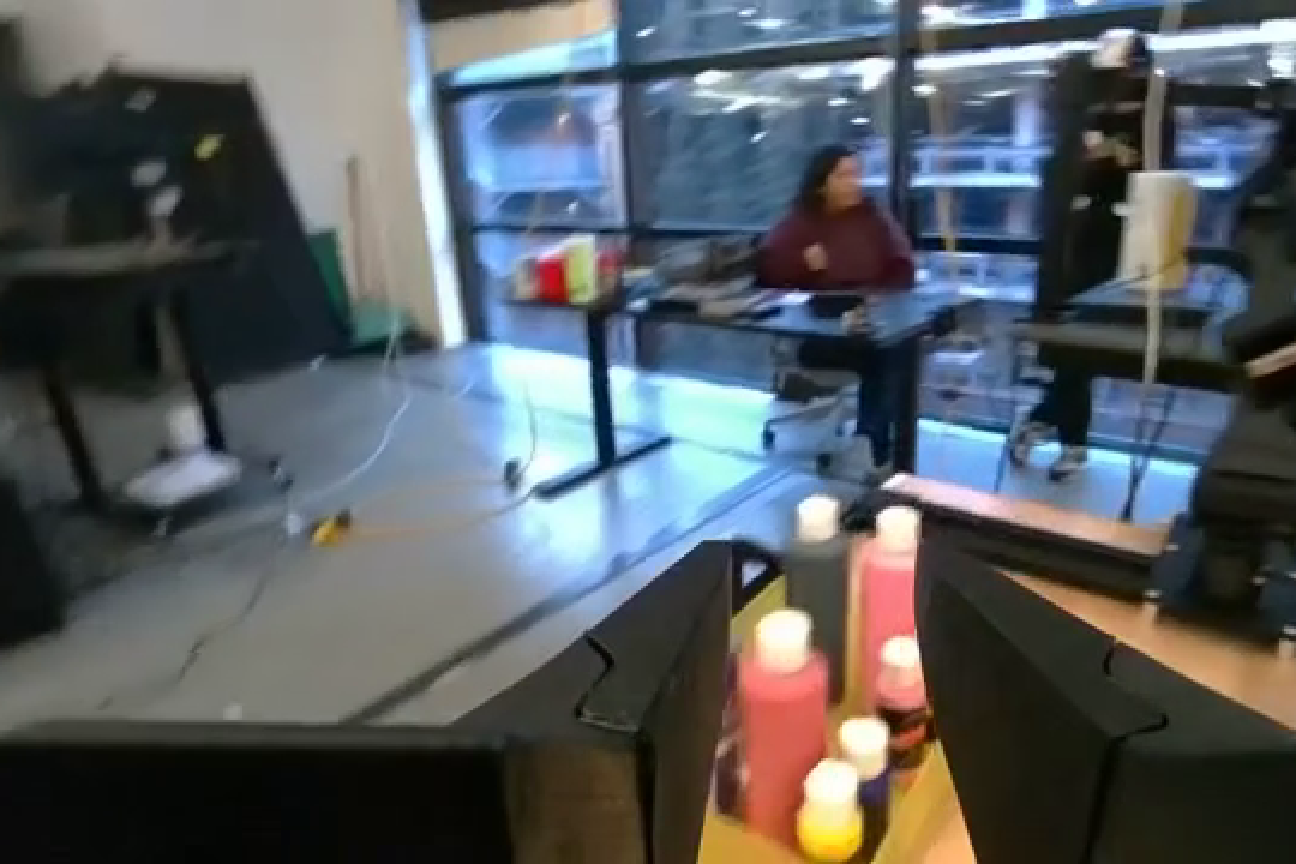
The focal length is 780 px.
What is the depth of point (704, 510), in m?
2.942
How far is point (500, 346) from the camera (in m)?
5.264
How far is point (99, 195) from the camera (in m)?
2.539
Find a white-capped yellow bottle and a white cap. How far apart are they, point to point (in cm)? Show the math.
White-capped yellow bottle: at (829, 824), depth ≈ 39.3 cm
White cap: at (781, 637), depth ≈ 41.7 cm
Offset in the image plane ≈ 9.2 cm
Depth offset = 41.7 − 39.3 = 2.4 cm
Straight-line distance = √(offset in the image plane² + depth offset²) = √(9.2² + 2.4²) = 9.5 cm
